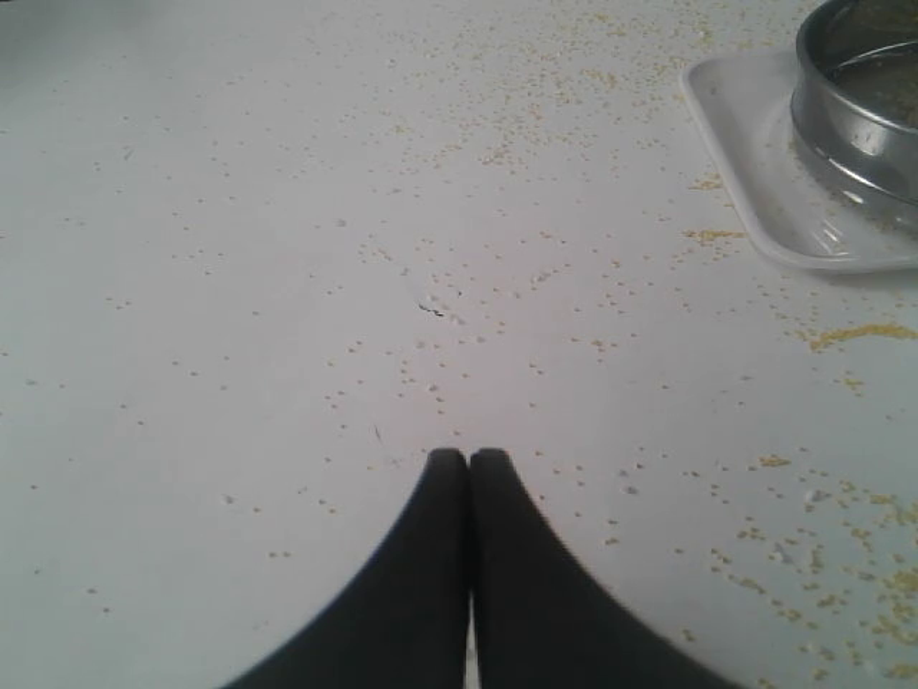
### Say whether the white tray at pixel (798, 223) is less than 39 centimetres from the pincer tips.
Yes

